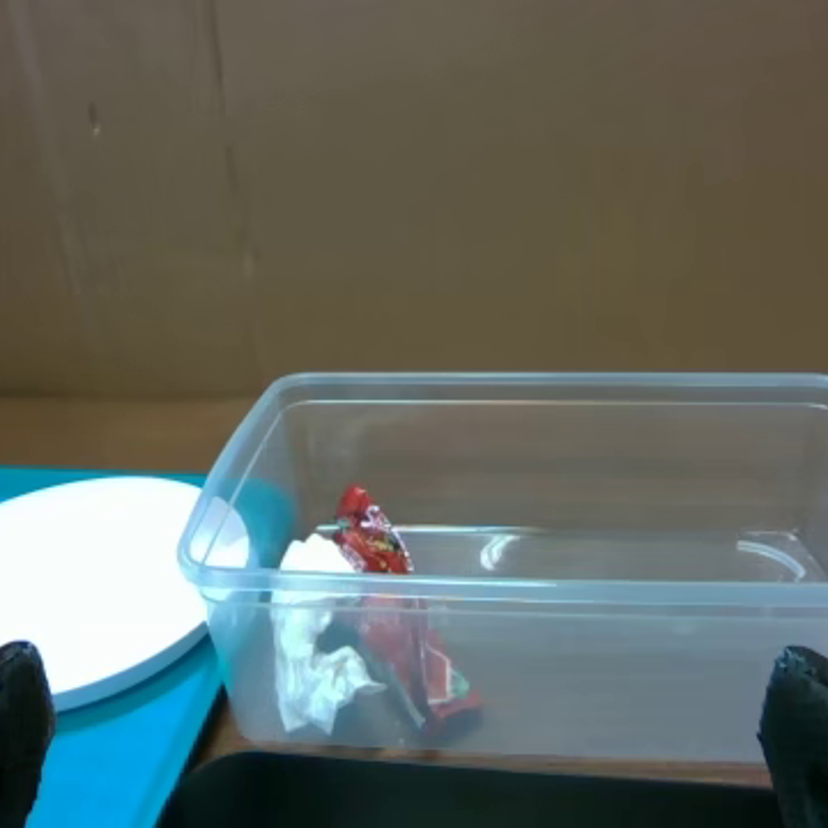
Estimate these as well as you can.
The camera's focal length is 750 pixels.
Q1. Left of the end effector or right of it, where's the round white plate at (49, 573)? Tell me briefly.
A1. Hmm, left.

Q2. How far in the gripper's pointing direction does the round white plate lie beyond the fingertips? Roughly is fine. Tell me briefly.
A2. 26cm along the approach axis.

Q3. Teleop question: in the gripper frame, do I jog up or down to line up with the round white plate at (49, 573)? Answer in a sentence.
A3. It's down.

